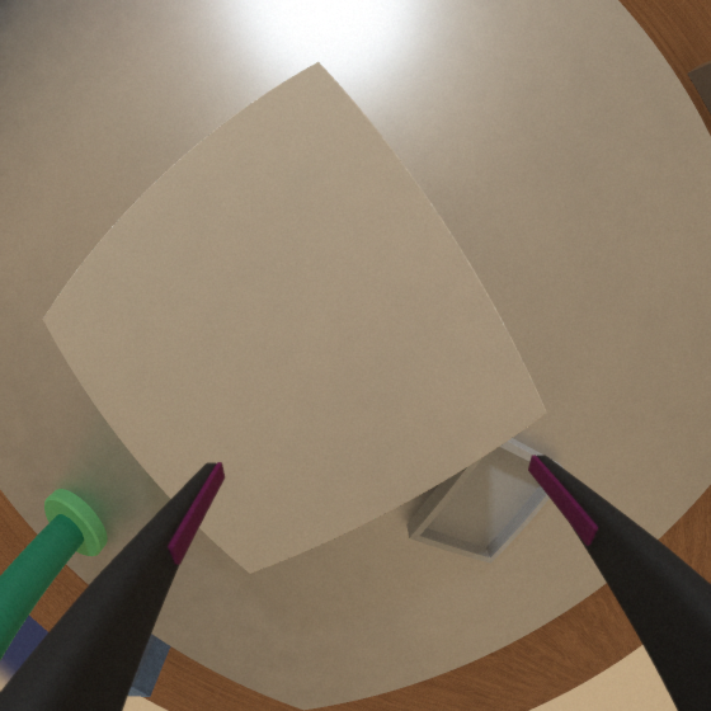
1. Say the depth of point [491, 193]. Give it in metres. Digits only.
0.213
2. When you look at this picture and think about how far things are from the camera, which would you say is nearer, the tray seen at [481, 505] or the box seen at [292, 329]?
box
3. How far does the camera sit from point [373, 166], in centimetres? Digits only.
12.1
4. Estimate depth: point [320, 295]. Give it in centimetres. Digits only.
13.4
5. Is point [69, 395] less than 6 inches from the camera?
No
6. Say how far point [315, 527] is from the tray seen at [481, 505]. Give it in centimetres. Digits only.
17.8
